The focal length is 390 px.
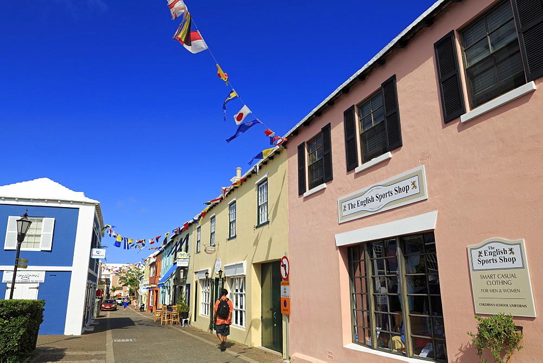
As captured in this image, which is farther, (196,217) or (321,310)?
(196,217)

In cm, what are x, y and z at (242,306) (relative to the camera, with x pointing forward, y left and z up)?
(1359, 100, -430)

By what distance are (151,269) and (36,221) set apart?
3270cm

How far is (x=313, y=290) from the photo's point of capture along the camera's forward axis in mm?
8797

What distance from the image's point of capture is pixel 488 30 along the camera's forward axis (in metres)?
5.32

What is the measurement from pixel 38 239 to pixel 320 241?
1362cm

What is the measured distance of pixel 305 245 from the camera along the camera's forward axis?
368 inches

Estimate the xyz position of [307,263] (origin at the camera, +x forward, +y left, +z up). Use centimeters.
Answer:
(916, -84, -190)

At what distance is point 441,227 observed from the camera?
5.65 meters

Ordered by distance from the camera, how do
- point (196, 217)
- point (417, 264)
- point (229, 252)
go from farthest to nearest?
1. point (196, 217)
2. point (229, 252)
3. point (417, 264)

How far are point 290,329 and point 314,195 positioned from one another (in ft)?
11.1

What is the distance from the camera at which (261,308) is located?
12312 millimetres

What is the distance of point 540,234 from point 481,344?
1452mm

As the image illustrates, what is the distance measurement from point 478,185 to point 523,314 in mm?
1614

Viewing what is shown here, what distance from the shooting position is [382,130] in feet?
23.5

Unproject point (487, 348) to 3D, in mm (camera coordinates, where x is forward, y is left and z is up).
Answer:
(4594, -2517, -1941)

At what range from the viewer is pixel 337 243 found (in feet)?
26.2

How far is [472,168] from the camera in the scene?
5.26m

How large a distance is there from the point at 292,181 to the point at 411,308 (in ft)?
16.0

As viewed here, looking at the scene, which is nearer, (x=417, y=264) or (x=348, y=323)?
(x=417, y=264)

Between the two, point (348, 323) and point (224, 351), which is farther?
point (224, 351)

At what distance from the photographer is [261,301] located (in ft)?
40.5

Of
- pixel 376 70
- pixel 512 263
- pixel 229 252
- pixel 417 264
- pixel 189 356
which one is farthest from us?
pixel 229 252
